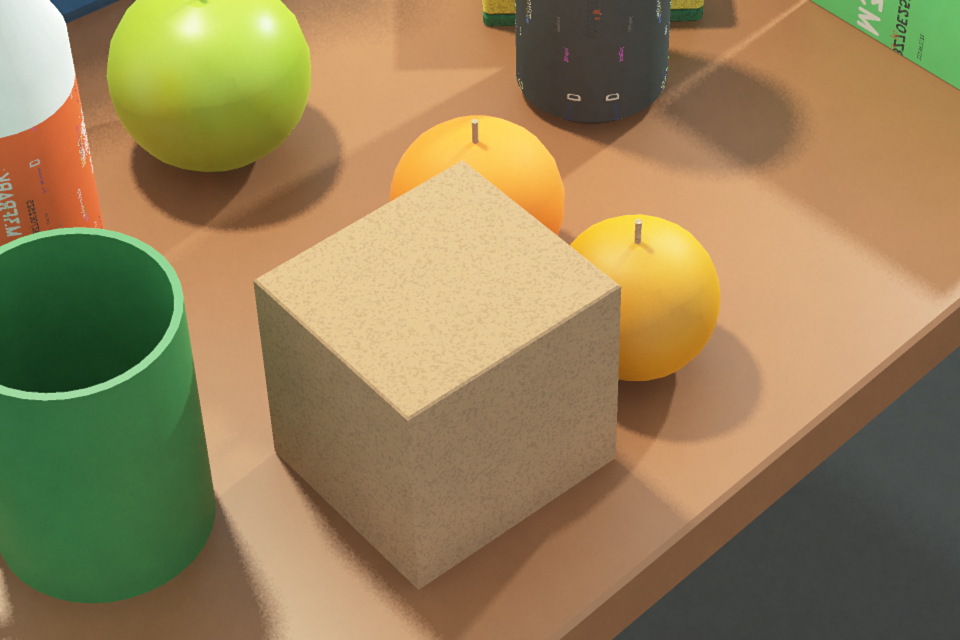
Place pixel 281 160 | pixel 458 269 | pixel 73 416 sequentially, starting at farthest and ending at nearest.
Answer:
pixel 281 160 → pixel 458 269 → pixel 73 416

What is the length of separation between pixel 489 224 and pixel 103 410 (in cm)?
15.2

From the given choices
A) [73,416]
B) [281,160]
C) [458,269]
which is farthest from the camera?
[281,160]

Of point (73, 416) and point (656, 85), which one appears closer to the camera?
point (73, 416)

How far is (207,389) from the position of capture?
88.8 centimetres

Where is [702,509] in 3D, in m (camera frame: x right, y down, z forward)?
(0.079, 0.067, 0.844)

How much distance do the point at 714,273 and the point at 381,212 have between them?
0.130 m

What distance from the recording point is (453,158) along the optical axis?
34.83 inches

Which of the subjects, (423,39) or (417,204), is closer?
(417,204)

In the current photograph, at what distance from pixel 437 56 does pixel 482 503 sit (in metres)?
0.271

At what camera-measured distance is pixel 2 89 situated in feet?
2.645

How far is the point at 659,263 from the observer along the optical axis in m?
0.851

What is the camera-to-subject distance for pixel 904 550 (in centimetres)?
190.8

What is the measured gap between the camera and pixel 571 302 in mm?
791

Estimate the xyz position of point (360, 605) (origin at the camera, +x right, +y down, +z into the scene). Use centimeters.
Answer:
(-4.1, 9.8, 81.7)

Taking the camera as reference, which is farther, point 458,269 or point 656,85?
point 656,85

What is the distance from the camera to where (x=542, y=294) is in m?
0.794

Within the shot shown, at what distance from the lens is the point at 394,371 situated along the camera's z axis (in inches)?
30.34

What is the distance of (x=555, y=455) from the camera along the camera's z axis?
0.831 meters

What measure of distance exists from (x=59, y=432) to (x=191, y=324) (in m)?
0.162

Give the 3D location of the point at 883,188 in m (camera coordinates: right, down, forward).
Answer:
(0.163, -0.053, 0.957)

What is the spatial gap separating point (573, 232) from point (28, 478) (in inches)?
10.40

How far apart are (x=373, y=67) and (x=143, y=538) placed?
0.946 ft
